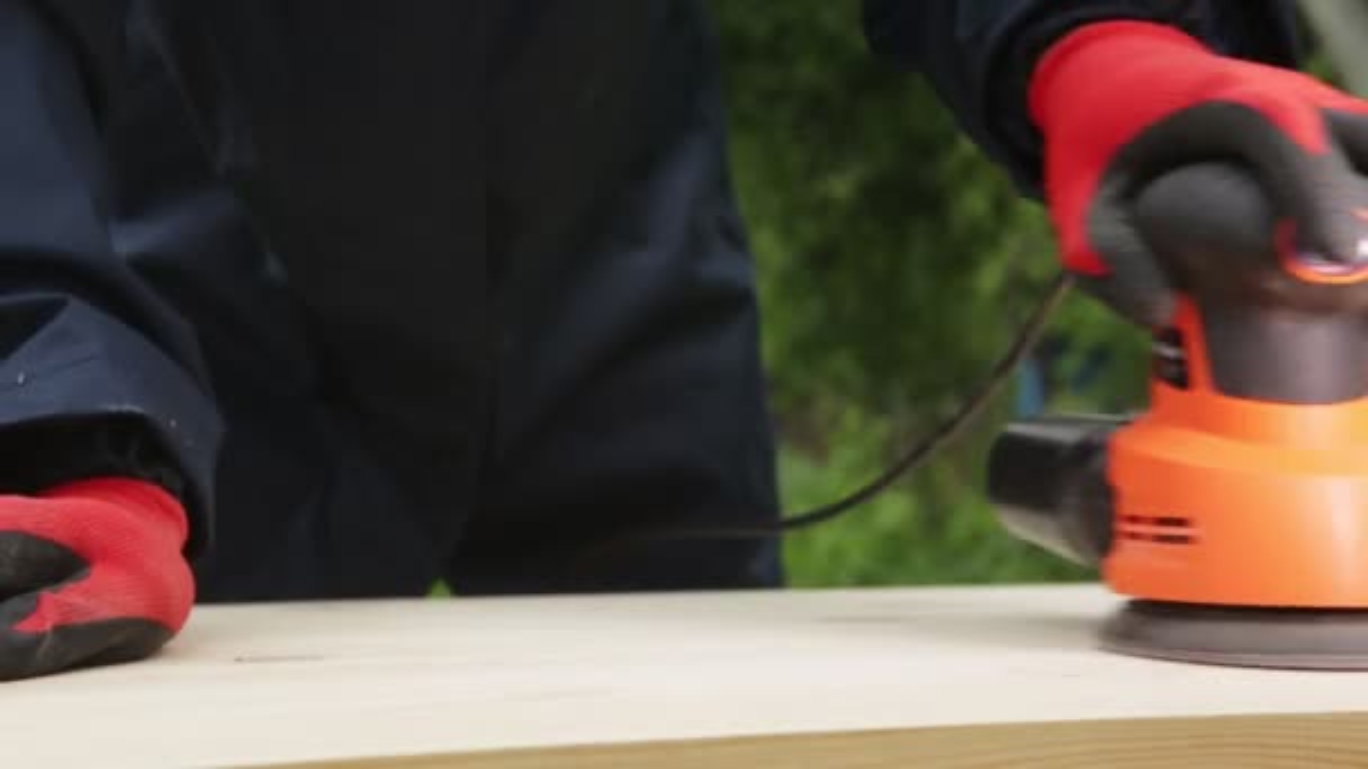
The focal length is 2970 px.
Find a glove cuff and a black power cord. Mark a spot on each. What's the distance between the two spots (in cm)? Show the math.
Glove cuff: pixel (1101, 59), depth ≈ 132.4 cm
Black power cord: pixel (898, 466), depth ≈ 166.4 cm
Gap across the image ≈ 20.2 cm
Depth gap = 166.4 - 132.4 = 34.0 cm
Distance = √(gap across the image² + depth gap²) = √(20.2² + 34.0²) = 39.5 cm
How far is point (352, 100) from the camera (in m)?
1.64
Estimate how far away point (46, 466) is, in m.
1.23
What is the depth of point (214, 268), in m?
1.76
